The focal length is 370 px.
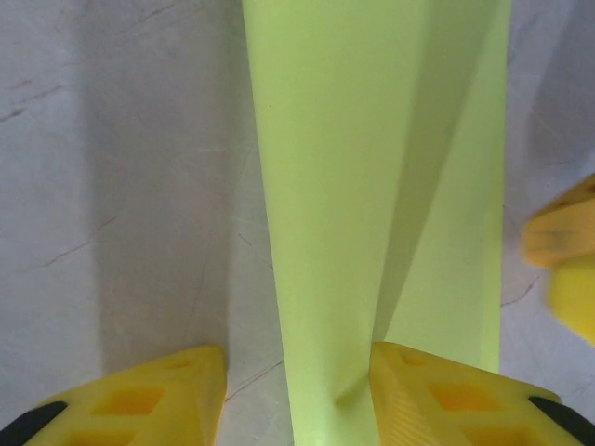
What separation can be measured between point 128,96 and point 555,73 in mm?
142

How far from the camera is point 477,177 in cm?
12.1

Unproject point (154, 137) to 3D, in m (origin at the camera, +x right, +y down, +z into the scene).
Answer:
(-0.029, -0.018, 0.077)

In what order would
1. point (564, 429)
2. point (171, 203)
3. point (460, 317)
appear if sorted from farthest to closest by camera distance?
point (460, 317)
point (171, 203)
point (564, 429)

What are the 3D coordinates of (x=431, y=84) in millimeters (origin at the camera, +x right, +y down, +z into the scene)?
(41, -41, 106)

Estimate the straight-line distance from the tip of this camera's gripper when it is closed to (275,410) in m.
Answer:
0.021

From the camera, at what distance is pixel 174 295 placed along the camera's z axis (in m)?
0.085

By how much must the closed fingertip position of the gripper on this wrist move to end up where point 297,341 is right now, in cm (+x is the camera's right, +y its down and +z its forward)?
(0.1, -0.3, 0.7)

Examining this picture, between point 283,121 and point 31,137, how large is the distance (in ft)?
0.170

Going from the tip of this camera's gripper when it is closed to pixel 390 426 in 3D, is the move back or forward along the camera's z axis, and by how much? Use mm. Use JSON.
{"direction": "back", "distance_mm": 17}

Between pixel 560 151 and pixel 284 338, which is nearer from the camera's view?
pixel 284 338

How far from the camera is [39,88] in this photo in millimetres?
67

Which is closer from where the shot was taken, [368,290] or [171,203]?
[171,203]

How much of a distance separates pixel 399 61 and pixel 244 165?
53mm

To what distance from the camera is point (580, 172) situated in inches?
5.82

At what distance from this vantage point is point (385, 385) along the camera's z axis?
79mm

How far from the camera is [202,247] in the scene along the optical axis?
0.281ft

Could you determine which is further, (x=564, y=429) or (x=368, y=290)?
(x=368, y=290)

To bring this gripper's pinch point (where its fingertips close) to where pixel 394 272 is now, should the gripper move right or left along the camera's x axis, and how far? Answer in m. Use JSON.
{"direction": "right", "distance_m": 0.030}

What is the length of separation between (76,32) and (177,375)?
0.069m

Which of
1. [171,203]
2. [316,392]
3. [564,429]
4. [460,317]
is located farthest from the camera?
[460,317]

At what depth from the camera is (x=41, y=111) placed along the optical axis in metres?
0.068

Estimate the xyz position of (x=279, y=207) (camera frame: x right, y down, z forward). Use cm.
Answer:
(-0.3, -0.4, 9.1)

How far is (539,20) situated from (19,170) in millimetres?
156

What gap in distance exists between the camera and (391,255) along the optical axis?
109mm

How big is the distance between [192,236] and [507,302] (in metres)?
0.124

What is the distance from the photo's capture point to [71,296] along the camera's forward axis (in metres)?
0.076
